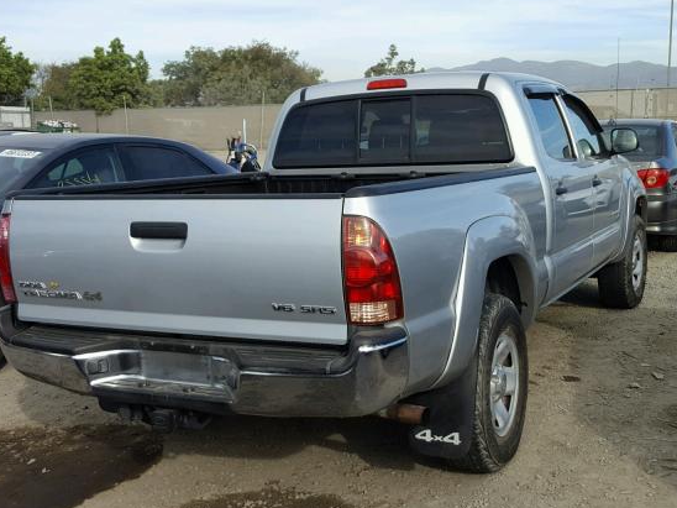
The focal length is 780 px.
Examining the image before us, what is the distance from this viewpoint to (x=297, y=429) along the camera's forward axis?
175 inches

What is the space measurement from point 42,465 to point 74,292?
124 centimetres

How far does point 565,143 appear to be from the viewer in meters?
5.28

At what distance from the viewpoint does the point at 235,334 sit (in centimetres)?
310

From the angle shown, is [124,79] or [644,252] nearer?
[644,252]

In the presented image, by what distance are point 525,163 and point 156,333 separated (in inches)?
94.4

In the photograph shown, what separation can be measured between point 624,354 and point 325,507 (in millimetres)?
3001

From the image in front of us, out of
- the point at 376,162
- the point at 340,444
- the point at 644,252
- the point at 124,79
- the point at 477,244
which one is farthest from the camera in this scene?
the point at 124,79

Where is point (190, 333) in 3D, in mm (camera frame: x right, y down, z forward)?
(-608, 325, 3196)

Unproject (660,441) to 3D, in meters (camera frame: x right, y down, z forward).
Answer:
(1.68, 0.98, 4.13)

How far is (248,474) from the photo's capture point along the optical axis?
393 cm

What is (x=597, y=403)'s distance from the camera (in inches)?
185

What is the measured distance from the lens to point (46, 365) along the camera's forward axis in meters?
3.44

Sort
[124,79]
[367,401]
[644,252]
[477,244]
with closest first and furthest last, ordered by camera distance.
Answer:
[367,401], [477,244], [644,252], [124,79]

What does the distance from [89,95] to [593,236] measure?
57129 mm

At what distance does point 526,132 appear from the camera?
4.60 metres

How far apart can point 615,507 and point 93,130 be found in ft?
163

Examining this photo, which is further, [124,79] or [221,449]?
[124,79]

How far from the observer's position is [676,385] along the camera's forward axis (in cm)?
497

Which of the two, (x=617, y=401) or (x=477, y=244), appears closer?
(x=477, y=244)

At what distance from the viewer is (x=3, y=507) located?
3.65 metres

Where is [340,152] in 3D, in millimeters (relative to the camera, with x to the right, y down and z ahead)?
(12, -673, 5148)

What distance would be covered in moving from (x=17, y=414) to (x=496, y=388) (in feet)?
9.80
